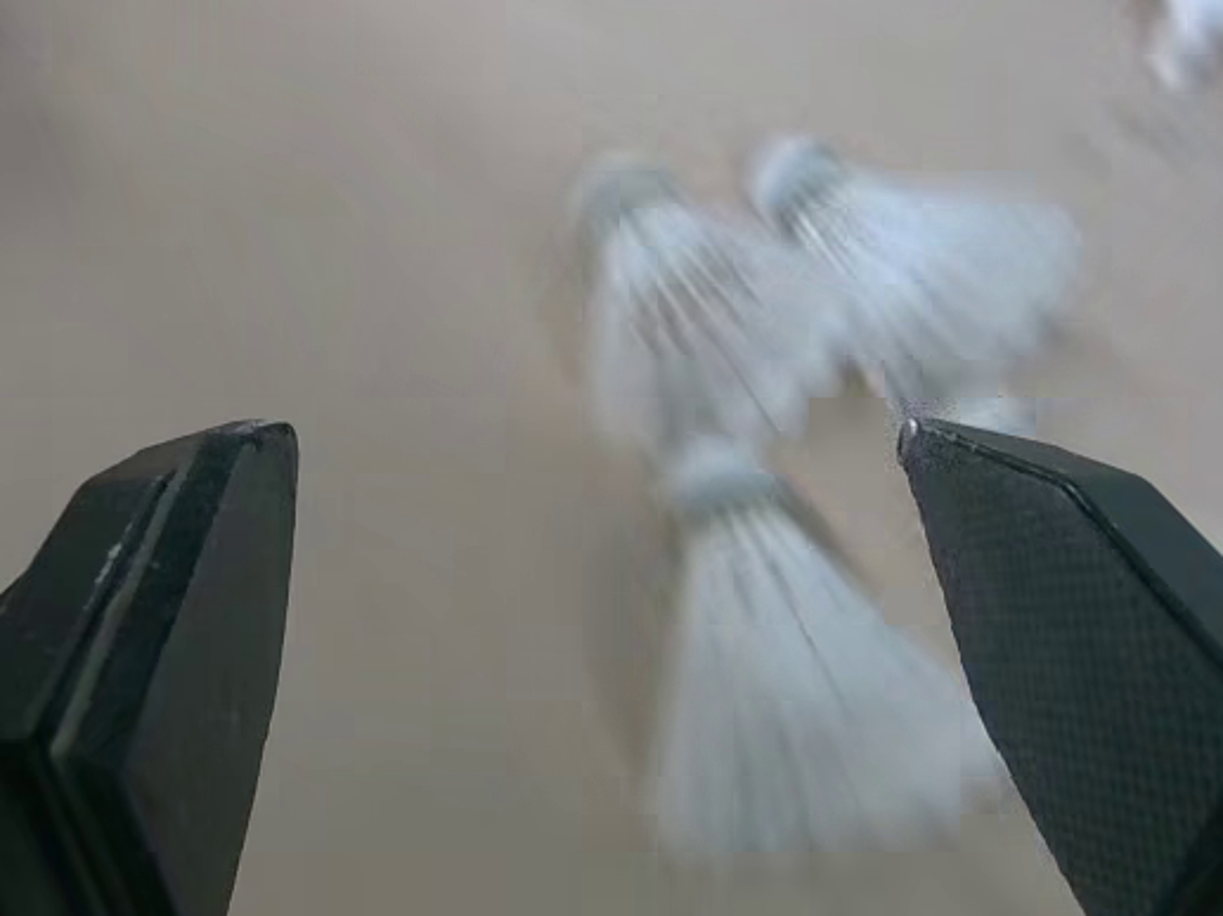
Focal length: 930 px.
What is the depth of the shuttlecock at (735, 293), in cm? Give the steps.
Real size: about 6.2 cm
Edge pixels: (589, 305), (832, 286)
Apparent size = sqrt((832 - 589)^2 + (305 - 286)^2) = 244 px
Depth = focal length * real size / apparent size = 930 * 6.2 / 244 = 23.6 cm
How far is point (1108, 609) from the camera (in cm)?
6.9
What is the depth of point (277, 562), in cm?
9.2
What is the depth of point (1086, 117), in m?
0.31
